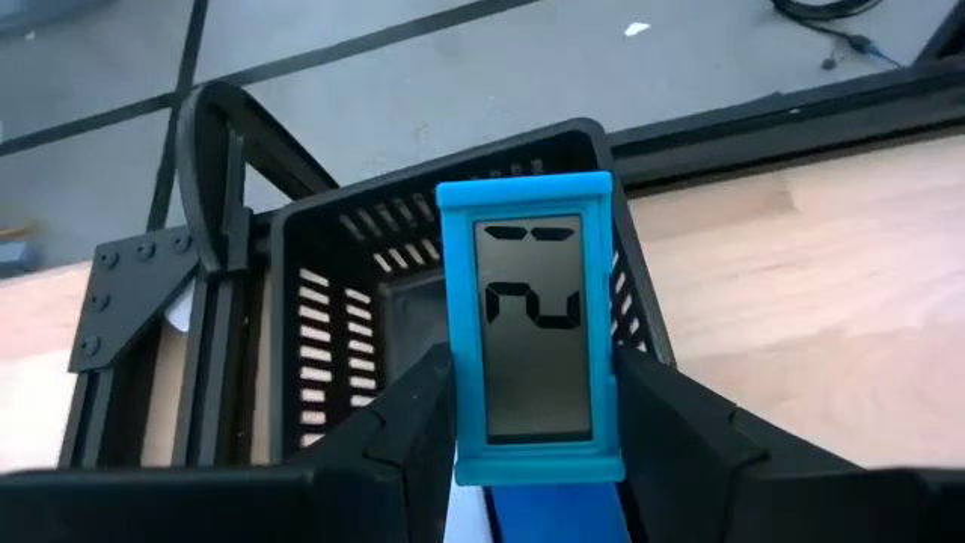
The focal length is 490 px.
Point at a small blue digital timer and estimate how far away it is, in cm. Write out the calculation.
Position in the image: (528, 227)
Edge pixels: (523, 178), (536, 482)
Span in pixels = √((536 − 523)² + (482 − 178)²) = 304 px
Physical span ≈ 6.2 cm
Depth = focal length × physical span / span in pixels = 490 × 6.2 / 304 = 10.0 cm
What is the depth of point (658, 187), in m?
0.188
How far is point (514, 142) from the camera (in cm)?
15.4
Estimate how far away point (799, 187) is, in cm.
17.9
